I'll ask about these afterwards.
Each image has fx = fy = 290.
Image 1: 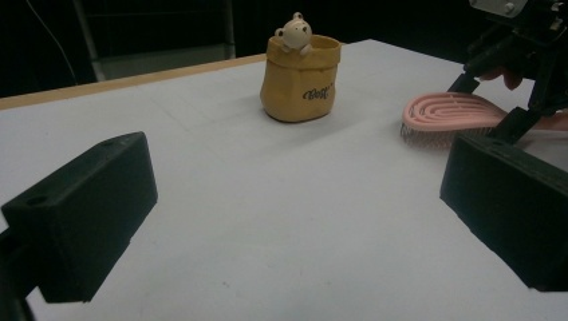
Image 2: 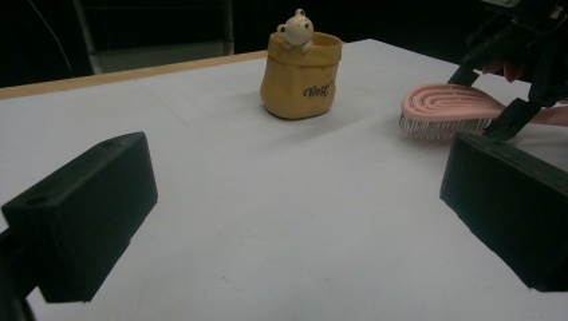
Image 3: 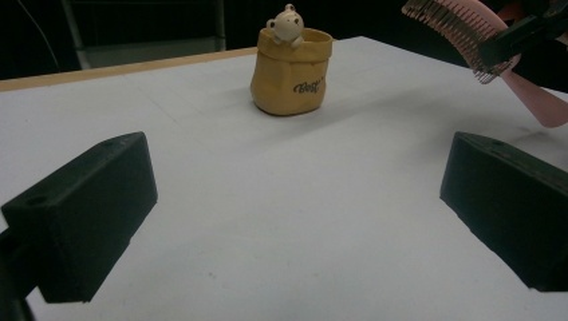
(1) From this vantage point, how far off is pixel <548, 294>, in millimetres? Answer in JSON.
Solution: {"value_mm": 165}
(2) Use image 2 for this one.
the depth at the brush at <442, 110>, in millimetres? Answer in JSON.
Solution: {"value_mm": 272}
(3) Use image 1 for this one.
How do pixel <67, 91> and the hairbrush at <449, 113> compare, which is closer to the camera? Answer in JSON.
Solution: {"value": "hairbrush at <449, 113>"}
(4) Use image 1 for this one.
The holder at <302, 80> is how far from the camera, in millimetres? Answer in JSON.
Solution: {"value_mm": 291}
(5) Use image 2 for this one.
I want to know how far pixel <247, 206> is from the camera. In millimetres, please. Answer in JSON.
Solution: {"value_mm": 206}
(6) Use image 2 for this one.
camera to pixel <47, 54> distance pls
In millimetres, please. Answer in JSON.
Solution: {"value_mm": 1329}
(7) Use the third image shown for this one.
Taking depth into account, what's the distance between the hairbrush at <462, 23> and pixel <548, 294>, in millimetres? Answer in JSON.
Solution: {"value_mm": 205}
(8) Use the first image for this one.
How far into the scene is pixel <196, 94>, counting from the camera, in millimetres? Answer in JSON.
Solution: {"value_mm": 374}
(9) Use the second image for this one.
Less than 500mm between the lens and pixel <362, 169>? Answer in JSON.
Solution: {"value": true}
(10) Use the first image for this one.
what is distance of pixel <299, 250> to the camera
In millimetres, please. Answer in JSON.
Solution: {"value_mm": 180}
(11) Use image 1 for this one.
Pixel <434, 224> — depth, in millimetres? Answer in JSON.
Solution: {"value_mm": 205}
